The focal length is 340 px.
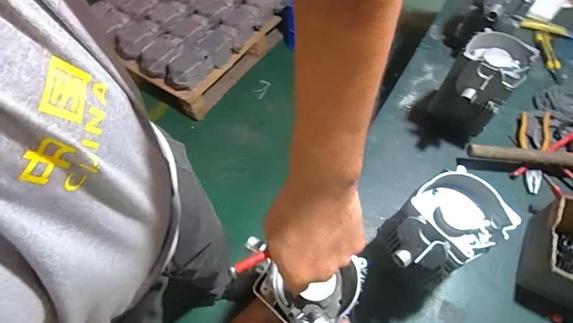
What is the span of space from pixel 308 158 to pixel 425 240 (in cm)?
26.6

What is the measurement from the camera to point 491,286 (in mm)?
617

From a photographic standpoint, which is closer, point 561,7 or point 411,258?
point 411,258

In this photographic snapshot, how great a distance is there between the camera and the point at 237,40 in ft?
5.67

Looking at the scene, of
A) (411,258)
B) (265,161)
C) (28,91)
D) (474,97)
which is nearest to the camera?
(28,91)

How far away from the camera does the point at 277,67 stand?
188.9 cm

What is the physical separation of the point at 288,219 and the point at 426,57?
0.81m

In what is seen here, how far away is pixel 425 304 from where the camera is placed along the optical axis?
1.966ft

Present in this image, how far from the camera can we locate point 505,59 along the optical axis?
0.66 meters

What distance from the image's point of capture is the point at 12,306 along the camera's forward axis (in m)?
0.17

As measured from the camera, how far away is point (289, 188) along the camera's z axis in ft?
0.96

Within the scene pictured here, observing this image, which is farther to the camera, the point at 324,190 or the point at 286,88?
the point at 286,88

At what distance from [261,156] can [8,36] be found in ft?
4.79

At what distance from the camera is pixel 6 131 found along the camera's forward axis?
0.14 metres

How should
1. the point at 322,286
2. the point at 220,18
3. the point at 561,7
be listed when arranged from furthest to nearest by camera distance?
the point at 220,18 → the point at 561,7 → the point at 322,286

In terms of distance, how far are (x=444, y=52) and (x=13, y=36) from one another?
102.1 centimetres

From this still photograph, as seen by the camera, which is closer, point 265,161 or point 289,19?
point 265,161

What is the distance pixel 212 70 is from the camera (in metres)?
1.67

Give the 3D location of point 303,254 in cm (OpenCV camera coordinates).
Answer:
(1.4, 8.1, 29.8)

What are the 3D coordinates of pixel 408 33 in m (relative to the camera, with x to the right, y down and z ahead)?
(0.701, -0.736, 1.982)

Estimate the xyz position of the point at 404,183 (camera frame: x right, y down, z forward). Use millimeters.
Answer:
(253, 46, 737)

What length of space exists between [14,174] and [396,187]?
0.68 m

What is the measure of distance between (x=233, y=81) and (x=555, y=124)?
55.99 inches
